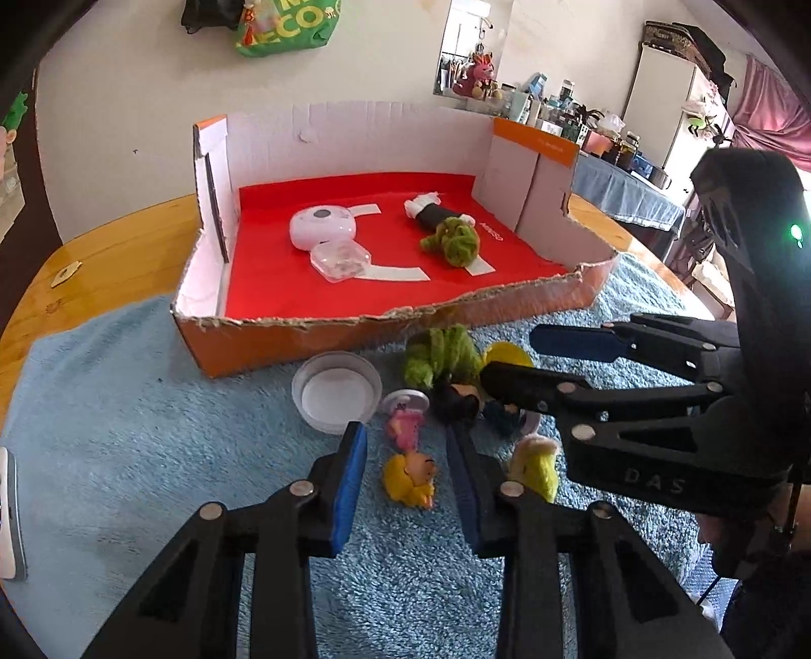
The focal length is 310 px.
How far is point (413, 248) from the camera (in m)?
0.238
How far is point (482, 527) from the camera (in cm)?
6.6
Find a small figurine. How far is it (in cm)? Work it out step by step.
Location: (409, 474)
Edge pixels: (382, 476), (433, 482)
Size in the image = sqrt((433 - 382)**2 + (482 - 476)**2) = 51 px
True size ~ 2.0 cm
Depth = focal length * true size / size in the image = 310 * 2.0 / 51 = 12.2 cm
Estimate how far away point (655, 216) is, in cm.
99.8
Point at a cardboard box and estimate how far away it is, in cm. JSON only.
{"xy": [522, 170], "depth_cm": 25.4}
